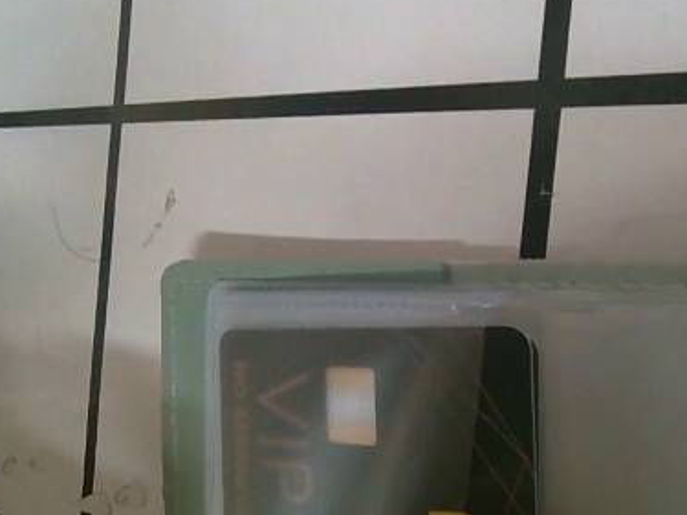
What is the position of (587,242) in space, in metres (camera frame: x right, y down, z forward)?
(0.032, -0.002, 0.093)

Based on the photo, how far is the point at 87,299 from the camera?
0.165 meters

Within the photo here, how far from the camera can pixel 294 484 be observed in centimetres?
11.7

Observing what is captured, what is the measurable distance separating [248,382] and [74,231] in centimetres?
7.1

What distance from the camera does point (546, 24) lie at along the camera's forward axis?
3.89 inches

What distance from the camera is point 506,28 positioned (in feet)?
0.337

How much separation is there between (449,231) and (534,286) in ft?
0.055

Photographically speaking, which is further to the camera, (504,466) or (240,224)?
(240,224)

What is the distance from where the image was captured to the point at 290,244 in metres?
0.127

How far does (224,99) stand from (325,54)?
0.083ft

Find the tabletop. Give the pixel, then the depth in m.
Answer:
(341,6), 0.122 m

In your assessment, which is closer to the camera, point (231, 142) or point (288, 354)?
point (288, 354)

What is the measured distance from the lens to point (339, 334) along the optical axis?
0.111 meters

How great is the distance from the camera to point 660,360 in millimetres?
85

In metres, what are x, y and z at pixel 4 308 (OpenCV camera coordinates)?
(-0.084, 0.013, 0.188)

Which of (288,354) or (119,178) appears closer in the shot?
(288,354)

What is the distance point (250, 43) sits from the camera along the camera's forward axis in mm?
136
